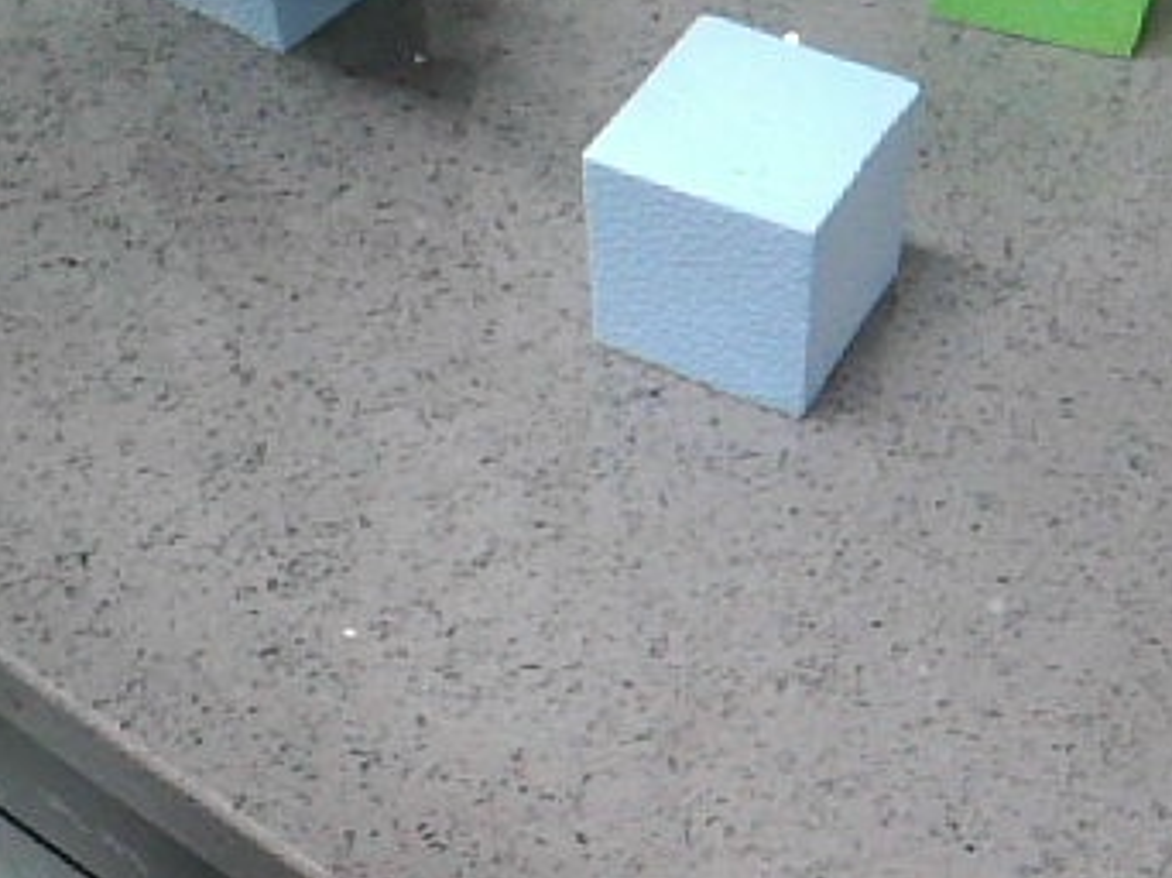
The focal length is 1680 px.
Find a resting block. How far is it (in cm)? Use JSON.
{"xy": [745, 186], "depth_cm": 37.8}
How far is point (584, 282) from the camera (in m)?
0.447
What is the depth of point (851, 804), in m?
0.358
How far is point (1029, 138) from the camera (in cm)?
47.9
